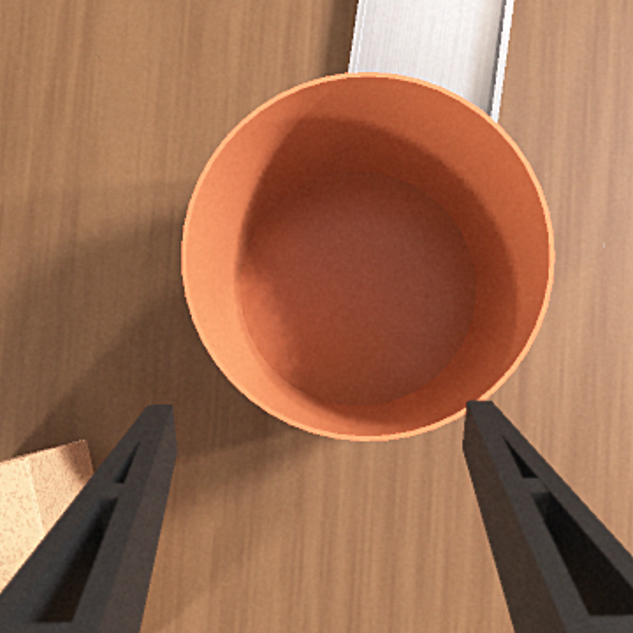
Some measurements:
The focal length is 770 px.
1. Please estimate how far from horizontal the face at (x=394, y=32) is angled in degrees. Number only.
0
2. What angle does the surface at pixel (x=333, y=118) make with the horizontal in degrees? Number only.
88
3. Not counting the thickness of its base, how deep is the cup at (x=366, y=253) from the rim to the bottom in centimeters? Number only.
7.1
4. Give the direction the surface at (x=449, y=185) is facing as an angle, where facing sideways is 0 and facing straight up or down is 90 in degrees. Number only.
4
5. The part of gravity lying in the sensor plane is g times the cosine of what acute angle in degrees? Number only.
86
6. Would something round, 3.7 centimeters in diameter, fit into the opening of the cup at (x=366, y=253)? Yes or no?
Yes.
